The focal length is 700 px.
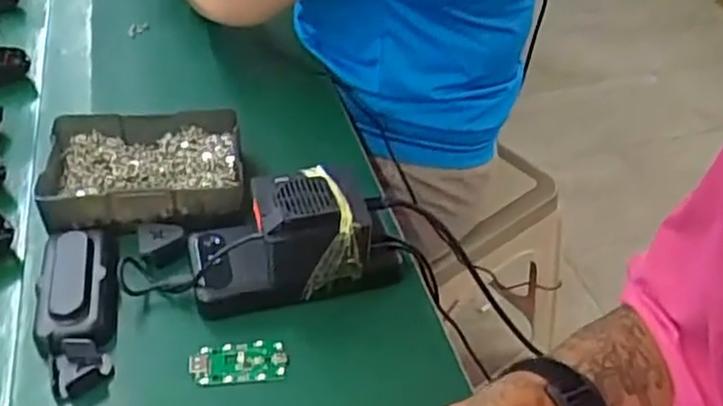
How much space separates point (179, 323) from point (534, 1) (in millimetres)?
529

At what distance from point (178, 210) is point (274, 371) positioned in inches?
6.48

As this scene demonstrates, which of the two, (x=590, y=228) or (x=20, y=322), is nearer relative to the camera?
(x=20, y=322)

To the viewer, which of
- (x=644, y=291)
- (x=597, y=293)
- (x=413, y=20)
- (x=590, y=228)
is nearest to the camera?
(x=644, y=291)

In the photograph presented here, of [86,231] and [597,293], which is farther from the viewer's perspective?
[597,293]

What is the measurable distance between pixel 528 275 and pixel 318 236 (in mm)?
618

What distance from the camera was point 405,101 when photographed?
77.4cm

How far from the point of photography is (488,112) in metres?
0.814

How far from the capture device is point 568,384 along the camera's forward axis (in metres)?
0.378

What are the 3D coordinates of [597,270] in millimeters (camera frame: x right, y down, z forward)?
(526, 150, 1556)

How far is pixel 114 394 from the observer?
469 millimetres

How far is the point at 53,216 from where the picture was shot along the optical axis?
54.5 cm

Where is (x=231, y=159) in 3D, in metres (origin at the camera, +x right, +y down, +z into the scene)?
(-0.113, -0.038, 0.610)

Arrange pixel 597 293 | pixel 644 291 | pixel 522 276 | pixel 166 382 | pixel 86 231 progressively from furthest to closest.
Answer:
pixel 597 293 → pixel 522 276 → pixel 86 231 → pixel 166 382 → pixel 644 291

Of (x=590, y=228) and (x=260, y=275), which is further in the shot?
(x=590, y=228)

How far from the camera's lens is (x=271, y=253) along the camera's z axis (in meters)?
0.484

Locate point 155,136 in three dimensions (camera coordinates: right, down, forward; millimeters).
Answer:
(-190, -61, 644)

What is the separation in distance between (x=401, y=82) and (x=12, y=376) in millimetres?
477

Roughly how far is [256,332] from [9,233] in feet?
0.715

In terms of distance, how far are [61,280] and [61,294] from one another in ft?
0.039

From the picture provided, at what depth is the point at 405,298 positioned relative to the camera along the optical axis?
55.2cm

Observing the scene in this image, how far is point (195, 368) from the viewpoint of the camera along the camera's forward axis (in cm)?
47.4

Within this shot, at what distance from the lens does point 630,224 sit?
171.1cm
